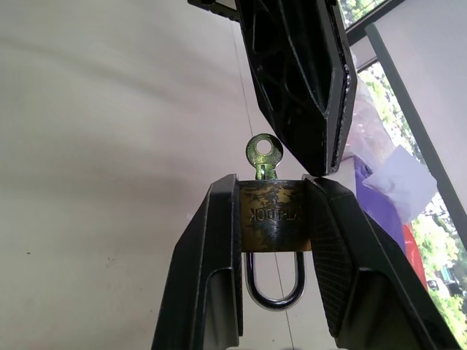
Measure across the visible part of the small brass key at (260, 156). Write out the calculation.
True size ≈ 1.3 cm
Opposite edges: (246, 156), (282, 156)
Apparent size = 282 − 246 = 36 px
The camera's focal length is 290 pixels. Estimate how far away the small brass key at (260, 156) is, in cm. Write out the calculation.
Depth = focal length × true size ÷ apparent size = 290 × 1.3 ÷ 36 = 10.5 cm
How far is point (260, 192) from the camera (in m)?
0.097
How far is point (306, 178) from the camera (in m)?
0.097
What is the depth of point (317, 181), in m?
0.091
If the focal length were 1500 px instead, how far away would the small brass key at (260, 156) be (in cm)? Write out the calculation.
Depth = focal length × true size ÷ apparent size = 1500 × 1.3 ÷ 36 = 54.2 cm
